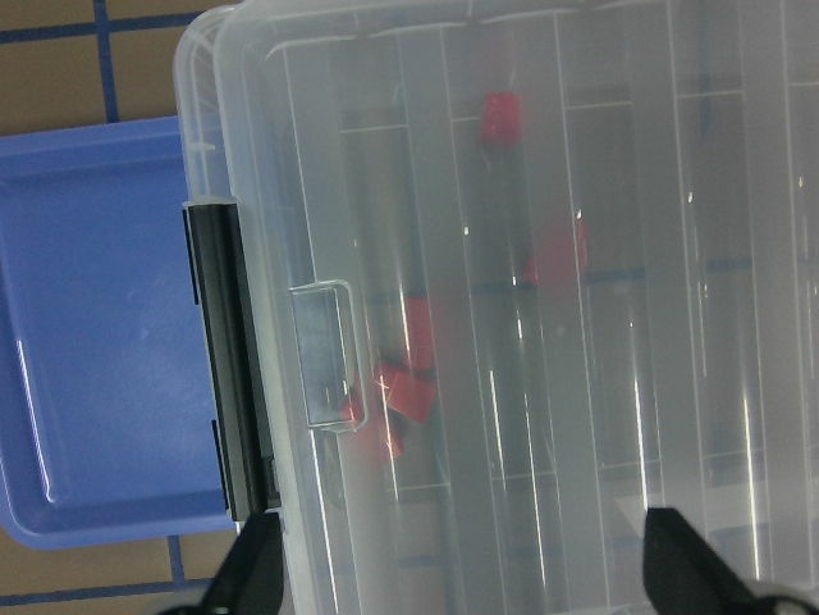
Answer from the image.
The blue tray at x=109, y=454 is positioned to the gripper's left.
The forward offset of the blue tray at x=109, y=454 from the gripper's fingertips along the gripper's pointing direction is 13 in.
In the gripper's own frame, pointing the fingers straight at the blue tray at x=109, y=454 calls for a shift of 11 in to the left and 4 in down.
